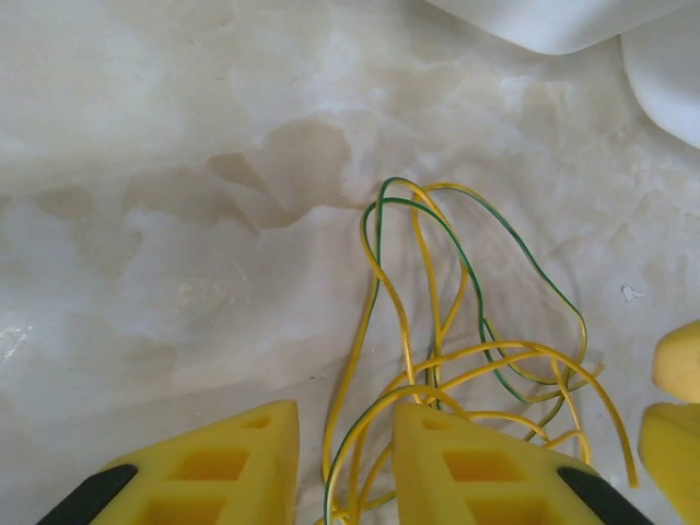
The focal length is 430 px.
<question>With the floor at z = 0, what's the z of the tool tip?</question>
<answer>about 21 mm</answer>
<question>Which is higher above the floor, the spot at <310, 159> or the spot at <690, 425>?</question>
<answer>the spot at <690, 425></answer>
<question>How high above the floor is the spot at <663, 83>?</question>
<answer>about 17 mm</answer>
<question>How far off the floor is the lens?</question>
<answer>about 105 mm</answer>
